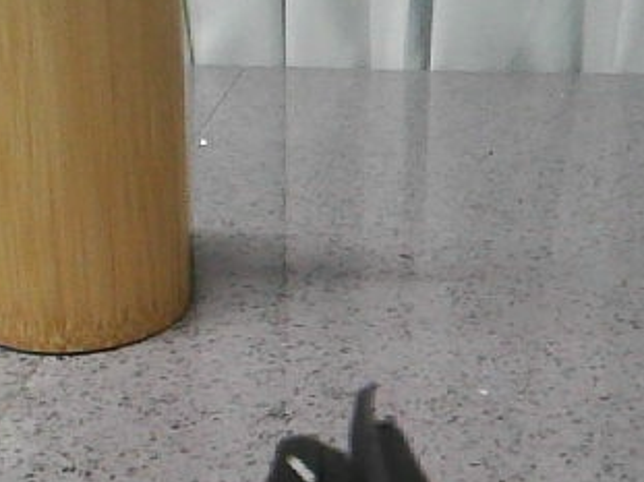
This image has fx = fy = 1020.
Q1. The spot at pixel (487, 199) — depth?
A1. It's roughly 0.502m from the lens.

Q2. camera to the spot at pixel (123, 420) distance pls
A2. Its depth is about 0.313m.

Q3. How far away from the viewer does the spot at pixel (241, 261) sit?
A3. 0.427m or so.

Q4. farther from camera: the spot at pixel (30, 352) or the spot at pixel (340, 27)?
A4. I'd go with the spot at pixel (340, 27).

